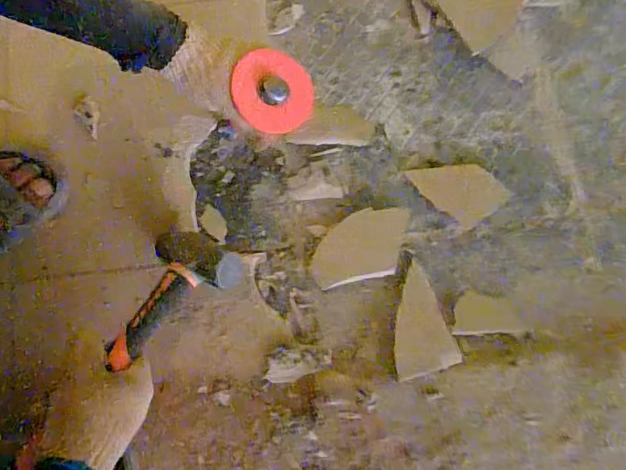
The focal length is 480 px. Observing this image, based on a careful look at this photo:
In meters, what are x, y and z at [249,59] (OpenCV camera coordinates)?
(-0.057, -0.153, 0.402)

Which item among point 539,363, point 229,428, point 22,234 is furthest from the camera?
point 539,363

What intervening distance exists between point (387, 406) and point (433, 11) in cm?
46.0

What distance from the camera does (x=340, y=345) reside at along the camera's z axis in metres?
0.535

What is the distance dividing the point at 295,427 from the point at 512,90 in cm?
46.0

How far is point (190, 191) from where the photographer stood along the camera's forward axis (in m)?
0.539

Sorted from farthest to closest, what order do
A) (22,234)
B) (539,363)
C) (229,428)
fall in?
(539,363) > (229,428) > (22,234)

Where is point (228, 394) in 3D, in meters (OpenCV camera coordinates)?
(-0.091, 0.164, 0.506)

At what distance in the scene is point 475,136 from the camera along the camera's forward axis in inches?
23.63

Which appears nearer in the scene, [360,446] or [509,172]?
[360,446]

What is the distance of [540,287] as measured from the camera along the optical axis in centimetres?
58.6

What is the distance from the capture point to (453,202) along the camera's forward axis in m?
0.585

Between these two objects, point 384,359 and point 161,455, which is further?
point 384,359

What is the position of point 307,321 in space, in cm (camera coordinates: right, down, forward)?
(-1.1, 9.2, 53.8)

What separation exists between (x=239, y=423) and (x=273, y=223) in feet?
0.701

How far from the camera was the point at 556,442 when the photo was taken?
54.7 cm

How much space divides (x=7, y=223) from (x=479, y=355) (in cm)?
50.9

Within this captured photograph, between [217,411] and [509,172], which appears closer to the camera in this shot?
[217,411]

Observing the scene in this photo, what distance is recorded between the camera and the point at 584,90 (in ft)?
2.101

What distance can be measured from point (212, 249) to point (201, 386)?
5.69 inches

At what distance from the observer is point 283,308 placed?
1.760 feet

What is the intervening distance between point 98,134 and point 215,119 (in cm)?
13.7

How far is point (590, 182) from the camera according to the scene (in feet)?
2.028
